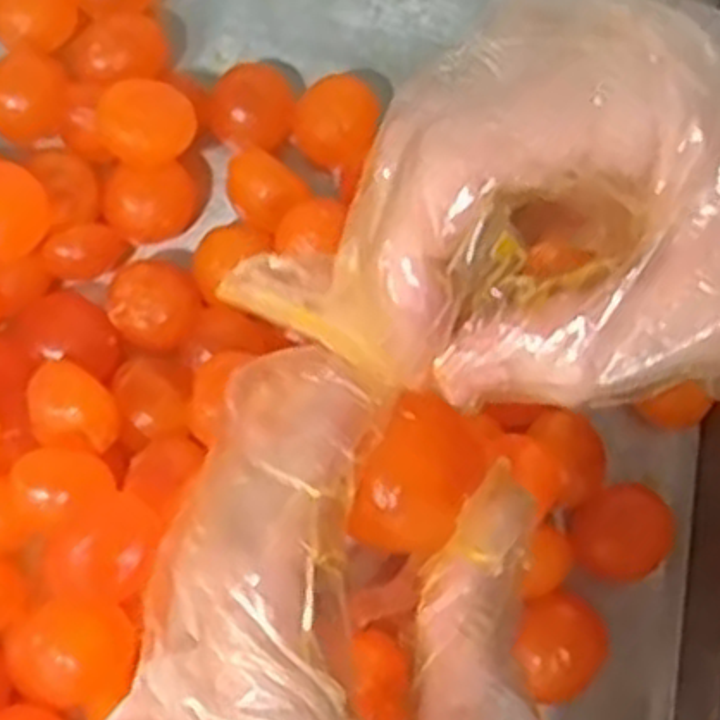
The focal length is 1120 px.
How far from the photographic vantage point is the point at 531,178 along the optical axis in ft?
0.599

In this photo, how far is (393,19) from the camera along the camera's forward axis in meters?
0.422

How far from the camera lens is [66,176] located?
1.273 ft

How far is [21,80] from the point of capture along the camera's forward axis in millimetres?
403

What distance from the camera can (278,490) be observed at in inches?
7.55

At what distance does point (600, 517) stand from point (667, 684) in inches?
2.42

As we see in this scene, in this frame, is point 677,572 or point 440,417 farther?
point 677,572

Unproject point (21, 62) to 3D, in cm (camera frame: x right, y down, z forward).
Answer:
(-12.4, -10.9, 40.6)

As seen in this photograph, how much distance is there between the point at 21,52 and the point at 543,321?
28.3 cm

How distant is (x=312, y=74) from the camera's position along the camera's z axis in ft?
1.384

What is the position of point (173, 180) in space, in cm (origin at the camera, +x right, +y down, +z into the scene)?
(-6.6, -6.4, 39.5)

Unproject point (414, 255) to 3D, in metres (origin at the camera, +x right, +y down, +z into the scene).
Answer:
(0.009, -0.017, 0.186)

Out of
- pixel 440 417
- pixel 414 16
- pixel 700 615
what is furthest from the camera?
pixel 414 16

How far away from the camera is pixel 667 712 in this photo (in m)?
0.375

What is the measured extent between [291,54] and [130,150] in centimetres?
8.5

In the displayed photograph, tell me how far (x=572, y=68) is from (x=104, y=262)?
0.247 meters

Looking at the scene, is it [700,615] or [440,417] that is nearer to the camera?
[440,417]

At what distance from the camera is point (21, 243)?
14.72 inches

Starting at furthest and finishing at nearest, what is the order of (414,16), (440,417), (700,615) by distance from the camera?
(414,16) → (700,615) → (440,417)

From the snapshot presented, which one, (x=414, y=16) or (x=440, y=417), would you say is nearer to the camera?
(x=440, y=417)

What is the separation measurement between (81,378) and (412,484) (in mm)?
183

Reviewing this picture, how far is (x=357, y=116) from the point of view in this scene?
15.44 inches
